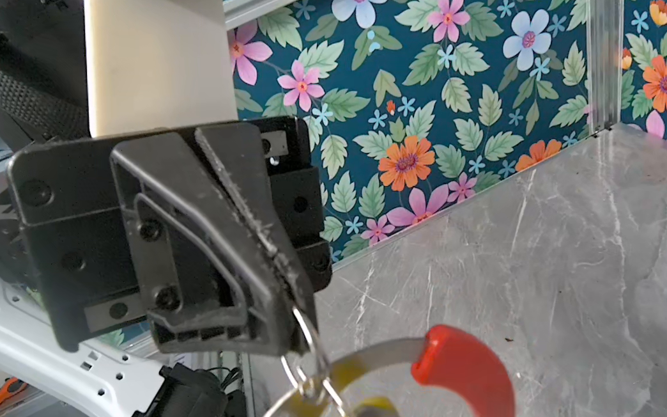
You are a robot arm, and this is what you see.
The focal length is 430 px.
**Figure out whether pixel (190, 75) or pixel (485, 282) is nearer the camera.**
Pixel (190, 75).

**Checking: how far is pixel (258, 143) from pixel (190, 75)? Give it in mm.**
About 39 millimetres.

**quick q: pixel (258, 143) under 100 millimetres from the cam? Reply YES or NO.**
NO.

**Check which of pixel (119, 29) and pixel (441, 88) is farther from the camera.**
Pixel (441, 88).

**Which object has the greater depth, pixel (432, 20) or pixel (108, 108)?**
Pixel (432, 20).

